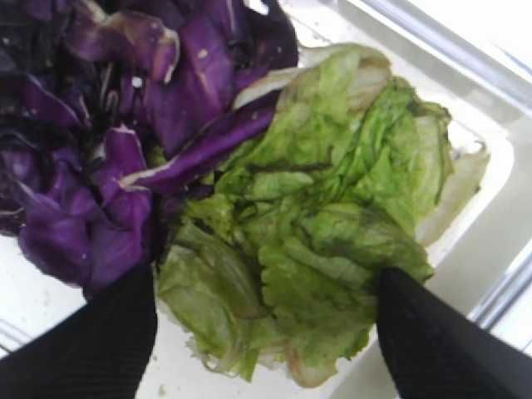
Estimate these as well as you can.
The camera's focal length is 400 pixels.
- Along the hand's up/down axis, how far is the lettuce @ 332,224 from the gripper's pointing line?
A: up 2 centimeters
B: down 2 centimeters
- A: up 2 centimeters
- Along the hand's up/down axis, how far is the purple cabbage @ 92,125 from the gripper's pointing line?
A: up 5 centimeters
B: down 5 centimeters
- A: up 5 centimeters
- how much further forward from the gripper tips to the purple cabbage @ 92,125
In centimeters, please.
- 3 centimeters.
- Need the left-right offset of the purple cabbage @ 92,125 wrt the fingertips.
A: right 6 centimeters
B: left 6 centimeters
- B: left 6 centimeters
